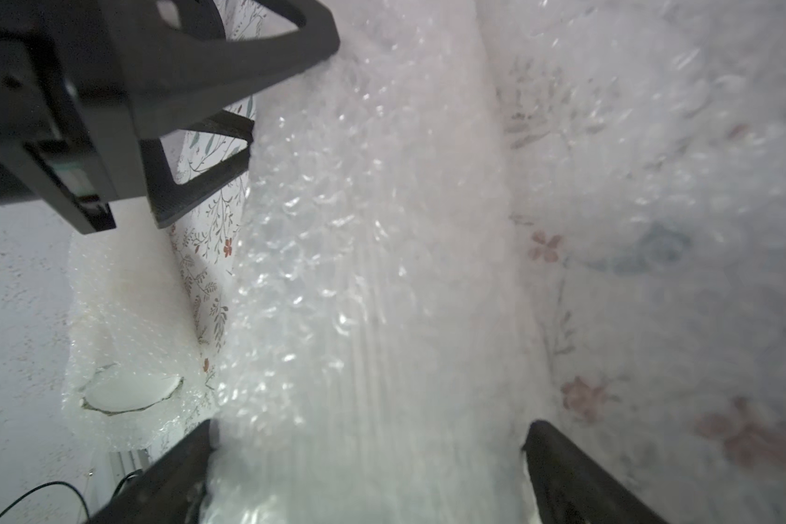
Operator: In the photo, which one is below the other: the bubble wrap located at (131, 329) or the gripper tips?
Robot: The gripper tips
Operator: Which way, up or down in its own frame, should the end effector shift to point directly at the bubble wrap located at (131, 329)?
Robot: Down
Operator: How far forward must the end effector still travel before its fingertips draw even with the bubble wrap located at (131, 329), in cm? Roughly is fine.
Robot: 14 cm
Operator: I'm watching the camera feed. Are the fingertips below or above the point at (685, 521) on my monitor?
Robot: Above
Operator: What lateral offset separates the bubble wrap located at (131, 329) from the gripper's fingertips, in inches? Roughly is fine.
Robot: Left by 8 in
